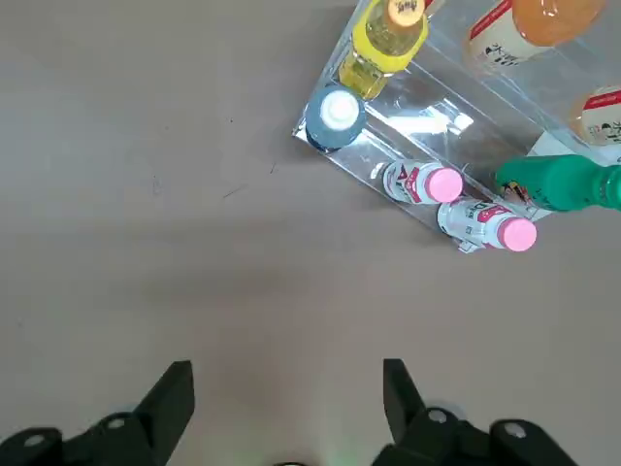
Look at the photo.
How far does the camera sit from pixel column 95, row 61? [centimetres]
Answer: Approximately 57.9 centimetres
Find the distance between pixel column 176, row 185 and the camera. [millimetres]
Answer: Approximately 616 millimetres
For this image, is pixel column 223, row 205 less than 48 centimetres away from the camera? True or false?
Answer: False
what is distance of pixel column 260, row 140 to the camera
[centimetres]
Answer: Approximately 60.5 centimetres
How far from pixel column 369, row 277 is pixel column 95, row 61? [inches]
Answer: Approximately 22.0 inches
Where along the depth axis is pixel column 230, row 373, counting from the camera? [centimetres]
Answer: Approximately 67.7 centimetres
